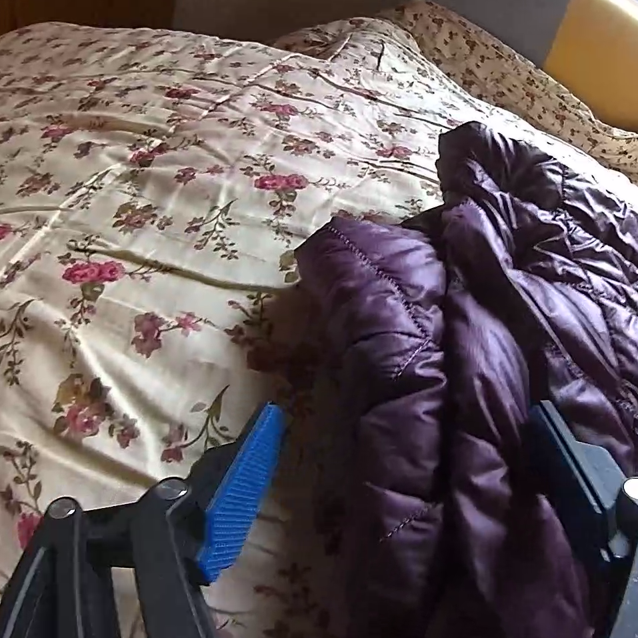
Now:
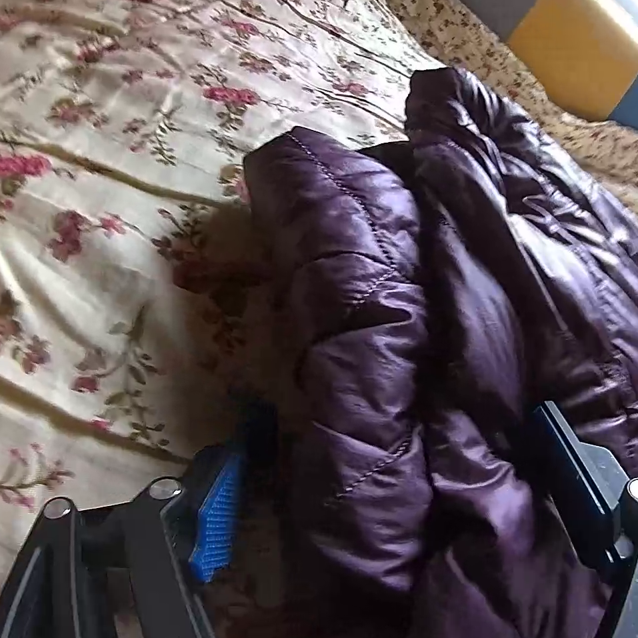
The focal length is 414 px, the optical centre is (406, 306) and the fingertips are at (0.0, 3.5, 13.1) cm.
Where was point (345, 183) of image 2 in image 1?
[381, 267]
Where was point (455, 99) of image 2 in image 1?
[471, 158]
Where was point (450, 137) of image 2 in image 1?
[470, 195]
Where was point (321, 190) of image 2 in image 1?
[359, 277]
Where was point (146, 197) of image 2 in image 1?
[215, 291]
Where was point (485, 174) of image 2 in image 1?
[494, 231]
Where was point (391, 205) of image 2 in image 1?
[424, 282]
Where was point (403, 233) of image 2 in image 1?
[435, 307]
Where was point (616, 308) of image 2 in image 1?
[629, 336]
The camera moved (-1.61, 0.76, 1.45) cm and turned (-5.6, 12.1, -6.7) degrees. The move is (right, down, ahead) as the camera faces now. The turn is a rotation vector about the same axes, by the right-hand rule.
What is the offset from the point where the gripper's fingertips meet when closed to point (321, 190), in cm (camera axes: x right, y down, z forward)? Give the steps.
Match in image 1: (359, 277)
Lens distortion: too large to triangulate
Depth ≈ 11.9 cm
Right of the camera ≈ -2.6 cm
Down from the camera ≈ -3.5 cm
Offset = (right, down, depth) - fingertips = (-2.6, -3.5, 11.9) - (0.0, 3.5, 13.1) = (-2.6, -7.0, -1.2) cm
Is that point where the fingertips would close? no
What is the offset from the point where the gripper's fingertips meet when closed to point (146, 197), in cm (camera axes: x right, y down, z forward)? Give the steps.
Match in image 1: (215, 291)
Lens distortion: too large to triangulate
Depth ≈ 12.7 cm
Right of the camera ≈ -9.6 cm
Down from the camera ≈ -4.0 cm
Offset = (right, down, depth) - fingertips = (-9.6, -4.0, 12.7) - (0.0, 3.5, 13.1) = (-9.6, -7.5, -0.4) cm
Is that point where the fingertips would close? no
